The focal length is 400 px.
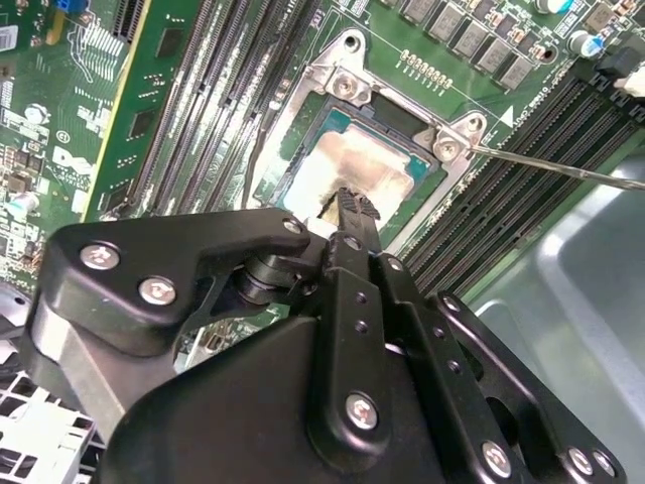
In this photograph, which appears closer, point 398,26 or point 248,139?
point 398,26

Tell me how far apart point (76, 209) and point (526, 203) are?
20.0cm

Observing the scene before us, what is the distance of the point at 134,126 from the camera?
0.13m

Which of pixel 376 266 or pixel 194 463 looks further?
pixel 376 266

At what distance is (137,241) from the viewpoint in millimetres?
77

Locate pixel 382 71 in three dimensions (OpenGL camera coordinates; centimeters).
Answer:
(2.2, 6.1, -14.3)

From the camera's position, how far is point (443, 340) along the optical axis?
3.66 inches

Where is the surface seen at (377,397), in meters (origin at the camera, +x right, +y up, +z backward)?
(0.009, -0.026, -0.066)

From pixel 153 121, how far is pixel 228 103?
28 millimetres

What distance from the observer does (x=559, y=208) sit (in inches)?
6.83

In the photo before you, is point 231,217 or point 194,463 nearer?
point 194,463

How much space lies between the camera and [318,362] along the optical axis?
7.2 cm

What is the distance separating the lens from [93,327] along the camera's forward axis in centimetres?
6.4

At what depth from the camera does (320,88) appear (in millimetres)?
146

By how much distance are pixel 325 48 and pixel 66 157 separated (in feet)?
0.38

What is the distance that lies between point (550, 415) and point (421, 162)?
0.323 ft

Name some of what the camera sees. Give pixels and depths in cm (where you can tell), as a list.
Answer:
- pale silvery cpu (358,162): 15.5 cm
- thin wire locking lever (574,170)

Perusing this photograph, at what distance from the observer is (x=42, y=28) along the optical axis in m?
0.12
